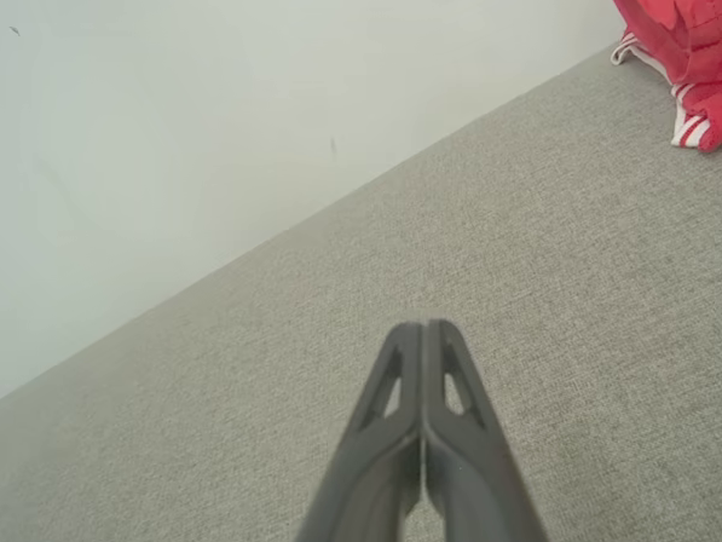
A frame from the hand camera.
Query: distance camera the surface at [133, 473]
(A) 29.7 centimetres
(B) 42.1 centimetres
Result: A
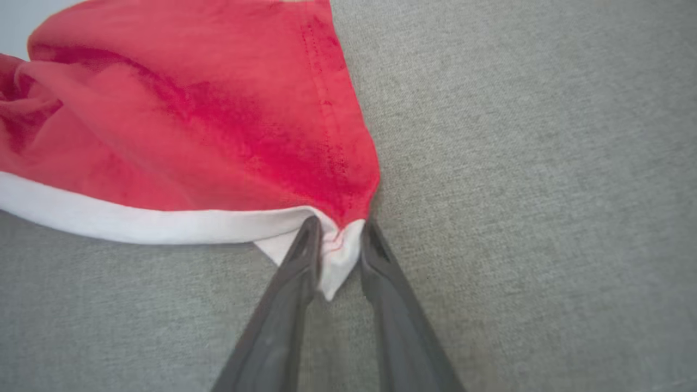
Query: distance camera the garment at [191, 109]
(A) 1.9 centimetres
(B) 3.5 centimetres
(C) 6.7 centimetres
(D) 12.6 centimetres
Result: D
